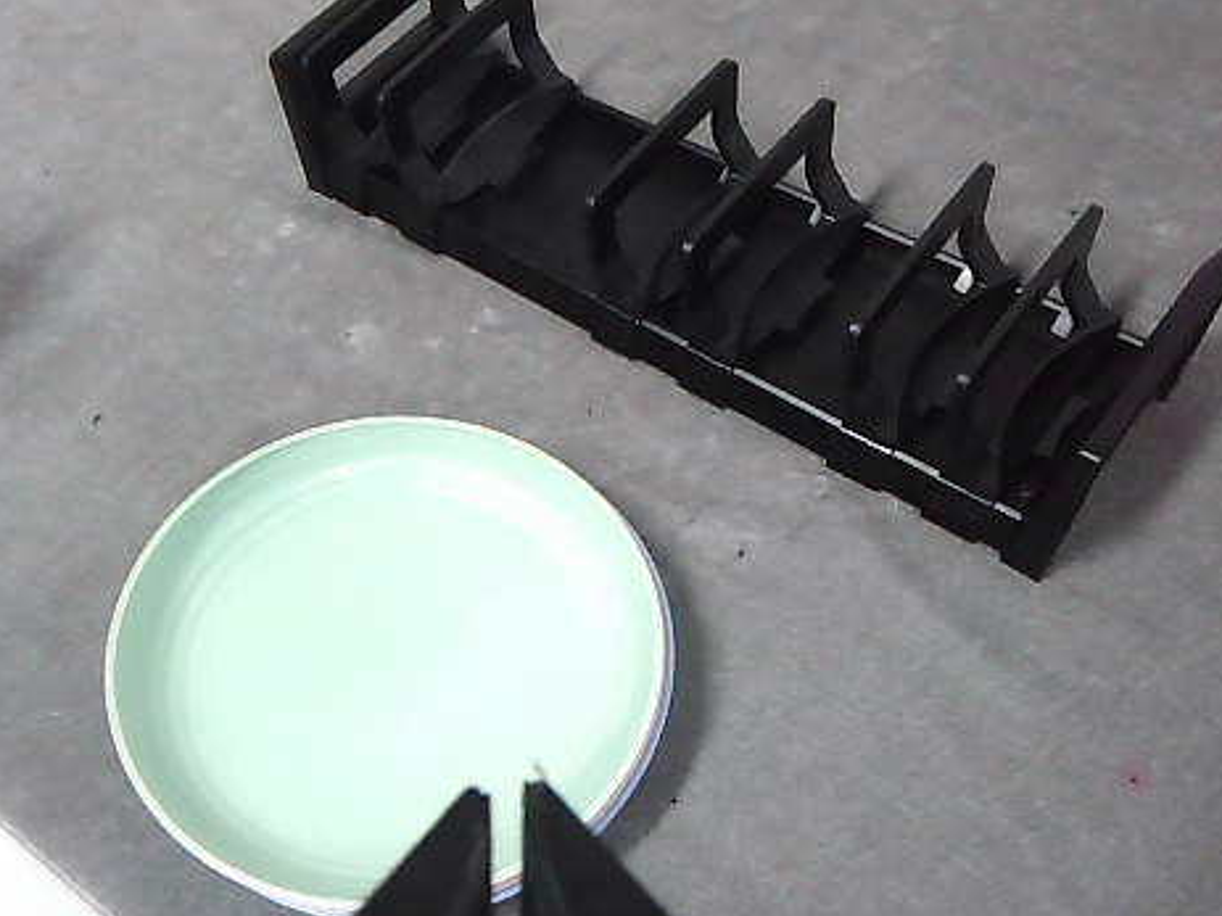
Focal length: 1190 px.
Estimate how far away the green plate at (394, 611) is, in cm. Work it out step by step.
Real size ≈ 20.9 cm
Opposite edges: (106, 695), (669, 629)
Size in pixels = √((669 − 106)² + (695 − 629)²) = 567 px
Depth = focal length × real size ÷ size in pixels = 1190 × 20.9 ÷ 567 = 43.9 cm
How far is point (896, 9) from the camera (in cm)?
63.6
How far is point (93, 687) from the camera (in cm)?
48.1
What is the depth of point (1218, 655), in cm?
43.2
